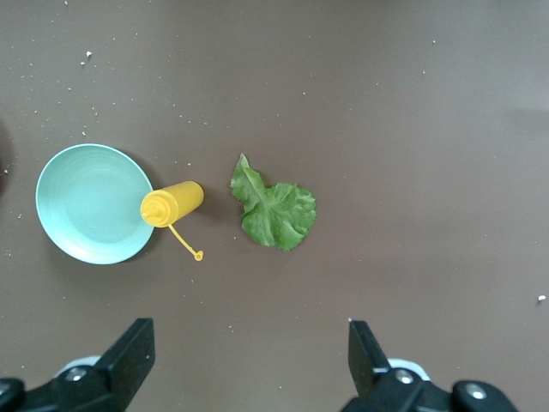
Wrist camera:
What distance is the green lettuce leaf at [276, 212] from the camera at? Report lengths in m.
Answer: 0.543 meters
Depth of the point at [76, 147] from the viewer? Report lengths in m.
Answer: 0.514 meters
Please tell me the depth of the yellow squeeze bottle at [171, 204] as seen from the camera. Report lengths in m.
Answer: 0.411 meters
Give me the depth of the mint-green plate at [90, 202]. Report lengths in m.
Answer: 0.555 meters
